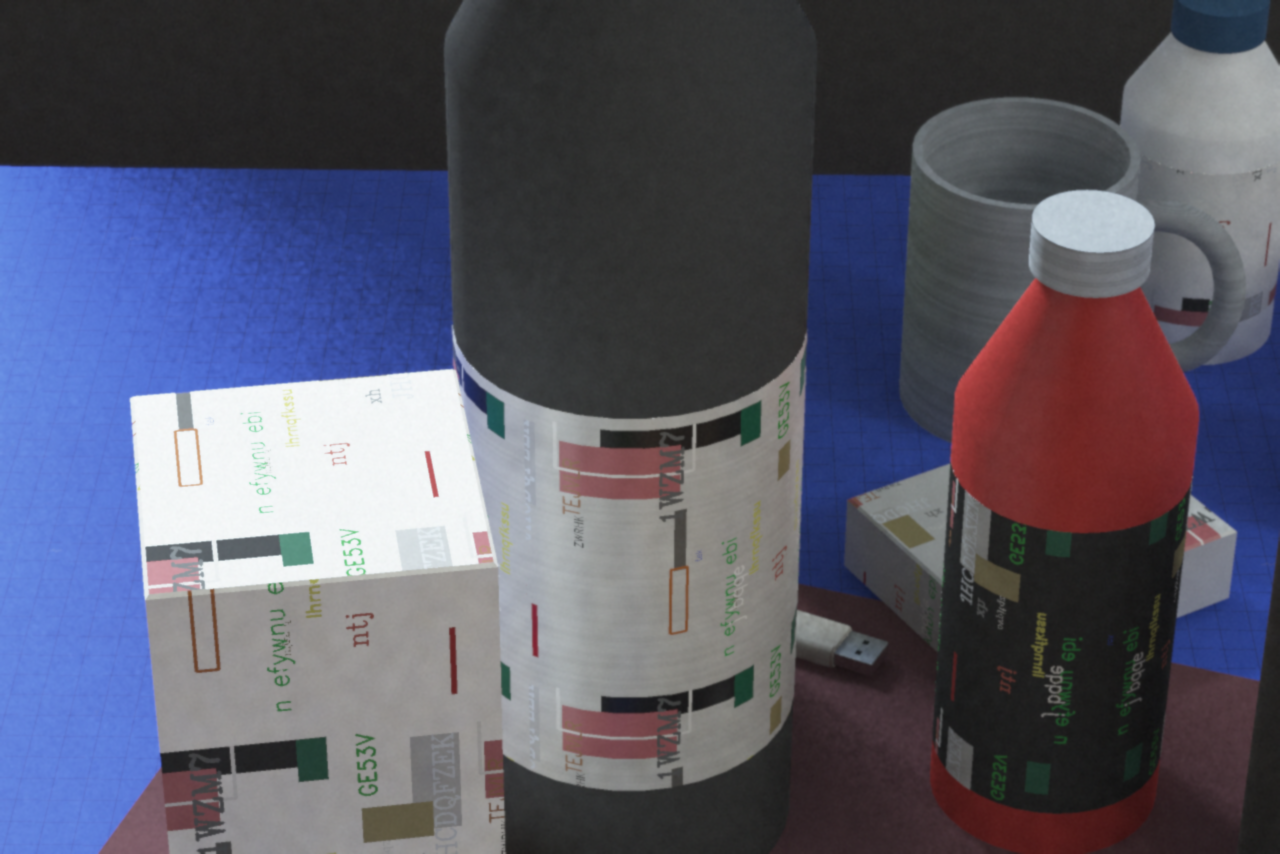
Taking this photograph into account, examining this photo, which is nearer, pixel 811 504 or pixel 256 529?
pixel 256 529

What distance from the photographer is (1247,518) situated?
41.41 inches

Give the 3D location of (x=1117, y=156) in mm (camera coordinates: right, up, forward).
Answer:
(149, 85, 1072)

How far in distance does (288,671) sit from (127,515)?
35.4 cm

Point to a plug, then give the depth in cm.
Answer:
(837, 645), 98.3 cm

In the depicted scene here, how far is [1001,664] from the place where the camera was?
2.917 feet

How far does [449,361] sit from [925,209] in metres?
0.172

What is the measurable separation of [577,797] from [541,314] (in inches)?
5.72

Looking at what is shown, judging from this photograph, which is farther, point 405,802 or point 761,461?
point 761,461

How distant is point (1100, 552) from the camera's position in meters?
0.863

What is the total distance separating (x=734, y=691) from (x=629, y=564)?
5.5cm

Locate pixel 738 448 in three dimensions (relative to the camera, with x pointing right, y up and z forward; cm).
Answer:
(2.4, -0.5, 83.0)

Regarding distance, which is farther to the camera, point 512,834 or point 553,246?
point 512,834

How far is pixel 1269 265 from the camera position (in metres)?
1.114

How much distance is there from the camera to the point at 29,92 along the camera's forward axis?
4.559 feet

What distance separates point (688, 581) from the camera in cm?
84.5

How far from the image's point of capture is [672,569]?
2.760 ft

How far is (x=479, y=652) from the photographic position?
714 mm
